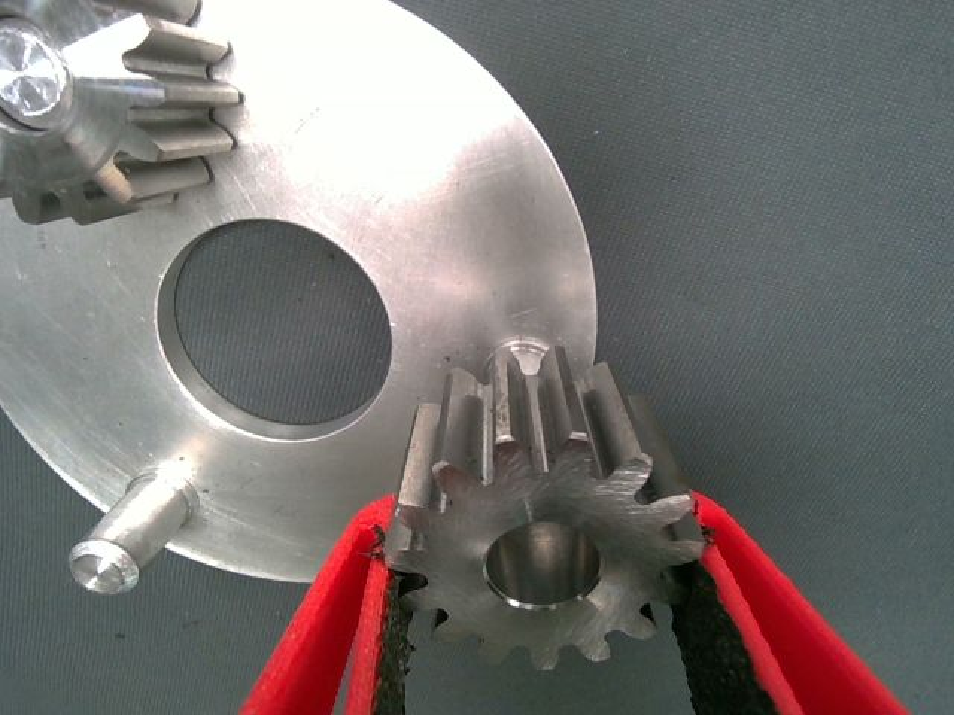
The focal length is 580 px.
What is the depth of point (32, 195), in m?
0.08
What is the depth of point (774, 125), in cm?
10.9
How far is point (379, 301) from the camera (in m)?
0.12
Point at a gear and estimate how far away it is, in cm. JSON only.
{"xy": [534, 522], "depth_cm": 7.3}
